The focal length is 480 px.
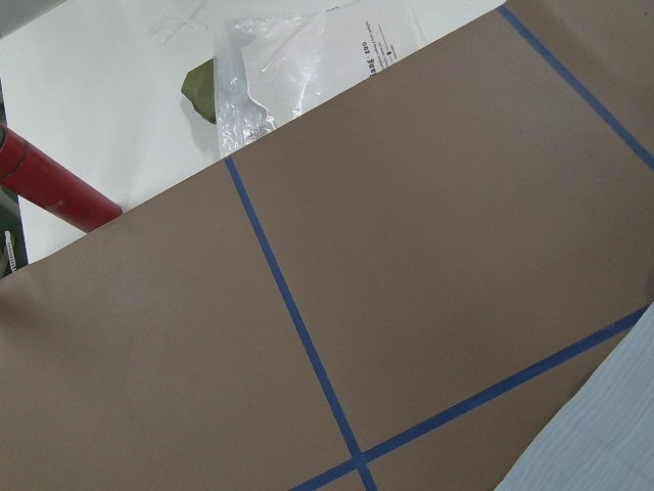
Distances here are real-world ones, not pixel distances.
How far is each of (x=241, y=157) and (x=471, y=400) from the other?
400 millimetres

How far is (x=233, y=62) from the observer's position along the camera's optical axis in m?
0.81

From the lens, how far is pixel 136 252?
0.61 meters

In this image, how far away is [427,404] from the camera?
0.46m

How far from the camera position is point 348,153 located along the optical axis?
0.58 m

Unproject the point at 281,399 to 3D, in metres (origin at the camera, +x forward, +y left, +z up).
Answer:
(0.493, 0.048, -0.156)

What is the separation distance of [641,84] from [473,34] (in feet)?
0.66

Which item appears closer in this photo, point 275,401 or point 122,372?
point 275,401

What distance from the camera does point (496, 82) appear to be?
56.8 cm

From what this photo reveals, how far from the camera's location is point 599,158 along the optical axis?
0.50 m

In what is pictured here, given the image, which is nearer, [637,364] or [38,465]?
[637,364]

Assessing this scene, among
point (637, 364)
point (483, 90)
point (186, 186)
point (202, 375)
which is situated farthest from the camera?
point (186, 186)

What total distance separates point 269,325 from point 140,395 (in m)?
0.17

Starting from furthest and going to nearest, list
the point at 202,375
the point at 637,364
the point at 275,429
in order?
the point at 202,375, the point at 275,429, the point at 637,364

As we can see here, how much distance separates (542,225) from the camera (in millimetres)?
492

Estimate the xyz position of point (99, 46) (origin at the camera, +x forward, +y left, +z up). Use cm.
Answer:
(93.6, 45.0, 39.9)

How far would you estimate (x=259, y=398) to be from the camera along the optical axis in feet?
1.64

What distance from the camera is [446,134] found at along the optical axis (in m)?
0.56

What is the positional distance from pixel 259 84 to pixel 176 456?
567mm

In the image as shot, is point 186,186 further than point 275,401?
Yes

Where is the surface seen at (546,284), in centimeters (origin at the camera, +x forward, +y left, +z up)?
(46.9, -21.6, -3.6)

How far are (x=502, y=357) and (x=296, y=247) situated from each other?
249mm

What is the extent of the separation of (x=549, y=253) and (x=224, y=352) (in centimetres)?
35.9
